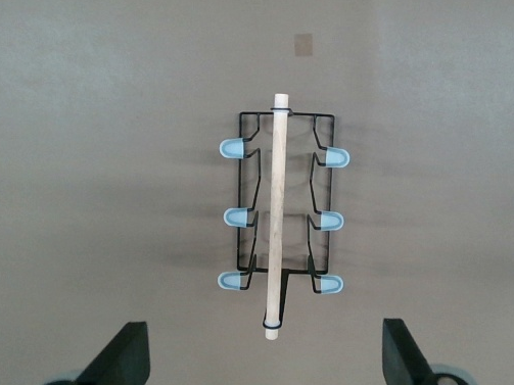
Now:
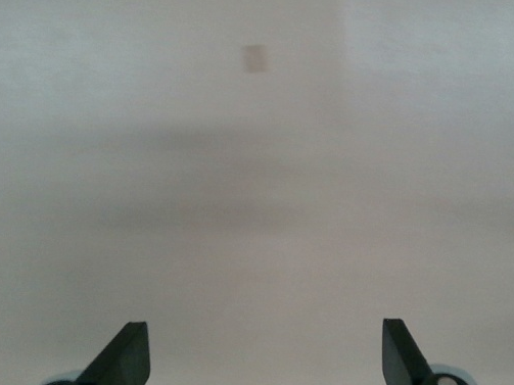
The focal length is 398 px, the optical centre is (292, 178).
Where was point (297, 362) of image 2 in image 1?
[318, 318]
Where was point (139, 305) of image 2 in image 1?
[178, 259]
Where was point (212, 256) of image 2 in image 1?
[249, 215]
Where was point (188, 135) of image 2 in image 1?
[239, 106]
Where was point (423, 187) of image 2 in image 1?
[435, 161]
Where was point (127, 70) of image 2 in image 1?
[192, 48]
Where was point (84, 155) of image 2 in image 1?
[145, 119]
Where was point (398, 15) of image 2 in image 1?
[420, 18]
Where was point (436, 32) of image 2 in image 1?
[451, 33]
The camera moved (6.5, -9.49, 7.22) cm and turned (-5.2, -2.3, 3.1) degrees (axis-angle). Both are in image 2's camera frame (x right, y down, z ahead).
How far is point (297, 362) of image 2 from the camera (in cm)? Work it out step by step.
Match in image 1: (318, 318)
Lens distortion: small
Corrected for the turn = (318, 318) rotated by (5.2, 2.3, -3.1) degrees = (340, 277)
Shift in y = 277 - 362 = -85 px
Pixels from centre = 277 - 178 = 99 px
Depth = (focal length * move down - pixels from centre * move ahead) / shift = (398 * (-9.49) - 99 * 7.22) / (-85) = (-3777.02 - 714.78) / (-85) = -4491.8 / (-85) = 52.8 cm
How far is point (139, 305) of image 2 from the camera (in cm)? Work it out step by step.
Match in image 1: (178, 259)
Lens distortion: small
Corrected for the turn = (178, 259) rotated by (5.2, 2.3, -3.1) degrees = (200, 227)
Shift in y = 227 - 305 = -78 px
Pixels from centre = 227 - 178 = 49 px
Depth = (focal length * move down - pixels from centre * move ahead) / shift = (398 * (-9.49) - 49 * 7.22) / (-78) = (-3777.02 - 353.78) / (-78) = -4130.8 / (-78) = 53.0 cm
